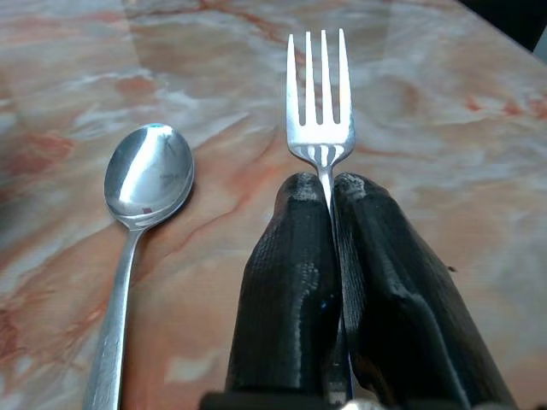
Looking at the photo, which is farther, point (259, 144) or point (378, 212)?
point (259, 144)

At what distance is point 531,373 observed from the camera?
10.3 cm

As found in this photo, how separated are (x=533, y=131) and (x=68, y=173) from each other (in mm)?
282

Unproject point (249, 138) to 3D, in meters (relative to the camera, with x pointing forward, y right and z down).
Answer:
(0.216, -0.014, -0.039)

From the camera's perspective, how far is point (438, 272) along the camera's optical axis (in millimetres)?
62

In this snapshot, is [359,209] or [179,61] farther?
[179,61]

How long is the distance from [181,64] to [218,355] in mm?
273

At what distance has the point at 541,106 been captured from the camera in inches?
9.33

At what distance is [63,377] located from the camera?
0.363 ft

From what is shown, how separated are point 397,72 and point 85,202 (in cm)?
24.8

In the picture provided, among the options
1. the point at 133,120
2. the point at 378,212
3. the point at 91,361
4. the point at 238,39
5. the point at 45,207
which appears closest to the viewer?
the point at 378,212

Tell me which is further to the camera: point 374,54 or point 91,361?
point 374,54

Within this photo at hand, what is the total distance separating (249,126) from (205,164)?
0.049 meters

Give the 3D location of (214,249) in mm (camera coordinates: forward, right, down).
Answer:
(143, -24, 21)

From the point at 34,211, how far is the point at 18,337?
7.2cm

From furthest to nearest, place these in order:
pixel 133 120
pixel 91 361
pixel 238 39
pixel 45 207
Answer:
pixel 238 39
pixel 133 120
pixel 45 207
pixel 91 361

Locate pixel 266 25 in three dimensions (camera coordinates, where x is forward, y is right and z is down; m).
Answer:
(0.366, -0.006, -0.187)

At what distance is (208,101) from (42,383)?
0.200m

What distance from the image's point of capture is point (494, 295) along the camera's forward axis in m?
0.125

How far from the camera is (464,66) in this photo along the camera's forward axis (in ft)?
0.930

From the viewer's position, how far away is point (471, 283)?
5.11 inches

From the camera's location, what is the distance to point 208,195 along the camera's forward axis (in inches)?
6.74

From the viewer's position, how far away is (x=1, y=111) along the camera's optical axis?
25.7cm
